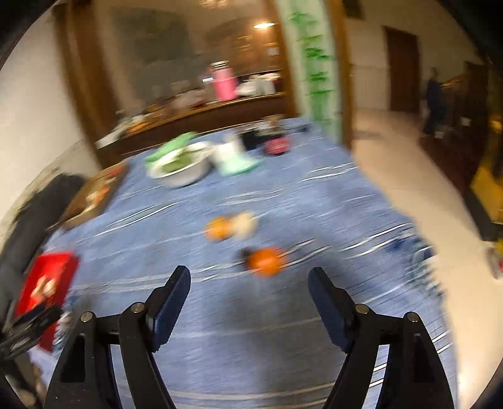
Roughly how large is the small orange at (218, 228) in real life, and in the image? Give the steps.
True size ≈ 3.2 cm
Opposite edges: (218, 217), (218, 240)
Size in the image = 240 − 217 = 23 px
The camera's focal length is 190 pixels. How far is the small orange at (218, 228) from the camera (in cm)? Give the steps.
Distance from the camera = focal length × true size ÷ size in the image = 190 × 3.2 ÷ 23 = 26.4 cm
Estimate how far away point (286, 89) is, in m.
0.644
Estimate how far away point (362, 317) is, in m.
0.062
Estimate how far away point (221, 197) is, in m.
0.342
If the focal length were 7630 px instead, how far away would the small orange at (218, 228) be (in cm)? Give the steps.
Distance from the camera = focal length × true size ÷ size in the image = 7630 × 3.2 ÷ 23 = 1061.6 cm
